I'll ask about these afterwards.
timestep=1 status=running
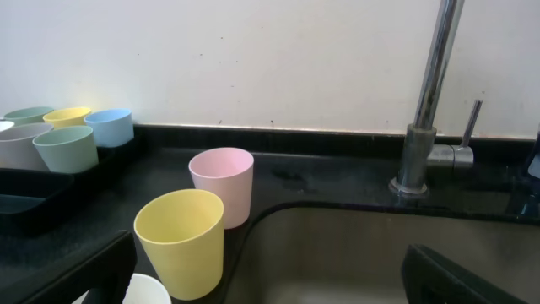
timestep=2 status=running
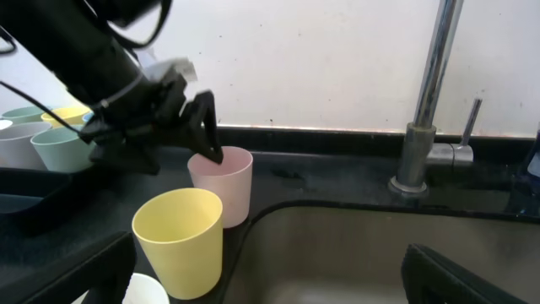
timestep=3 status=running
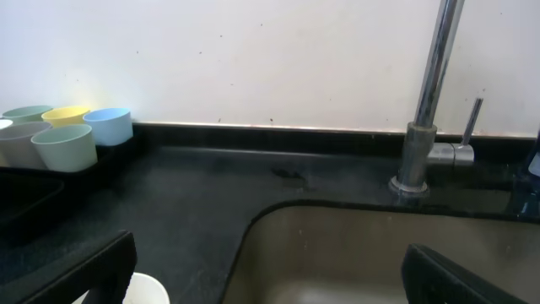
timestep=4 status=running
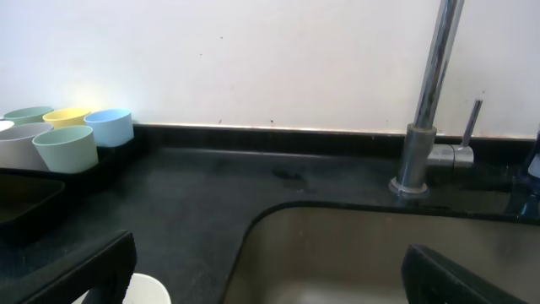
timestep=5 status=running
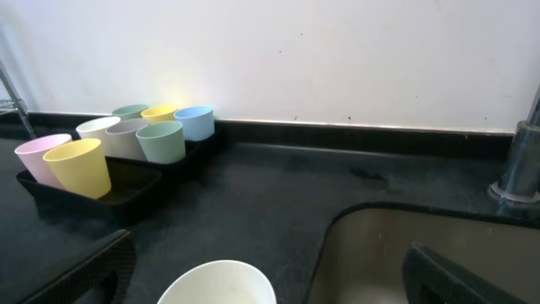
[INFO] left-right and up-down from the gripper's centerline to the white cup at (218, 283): left by 0.036 m, down by 0.091 m
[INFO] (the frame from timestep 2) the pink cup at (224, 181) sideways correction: left by 0.052 m
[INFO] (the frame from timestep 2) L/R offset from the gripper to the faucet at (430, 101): right by 0.203 m
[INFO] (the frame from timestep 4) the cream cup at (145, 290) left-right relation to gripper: left
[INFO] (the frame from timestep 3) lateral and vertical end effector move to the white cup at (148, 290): left by 0.076 m, down by 0.082 m
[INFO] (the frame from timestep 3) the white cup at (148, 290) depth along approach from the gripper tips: 0.037 m
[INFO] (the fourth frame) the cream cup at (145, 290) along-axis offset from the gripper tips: 0.038 m
